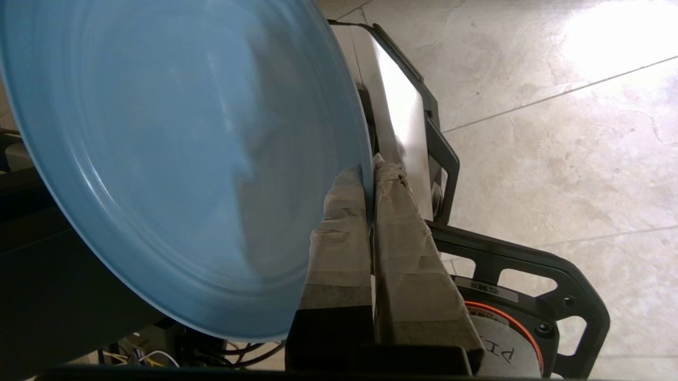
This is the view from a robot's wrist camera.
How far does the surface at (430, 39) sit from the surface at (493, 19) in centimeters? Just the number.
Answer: 12.4
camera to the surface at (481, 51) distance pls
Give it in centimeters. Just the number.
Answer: 69.7
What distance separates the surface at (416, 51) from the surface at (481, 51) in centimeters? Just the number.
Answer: 13.2
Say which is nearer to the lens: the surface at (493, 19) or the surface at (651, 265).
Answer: surface at (493, 19)
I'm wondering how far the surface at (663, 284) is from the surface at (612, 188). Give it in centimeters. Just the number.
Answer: 27.9
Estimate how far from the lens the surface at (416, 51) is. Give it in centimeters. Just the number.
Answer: 73.9
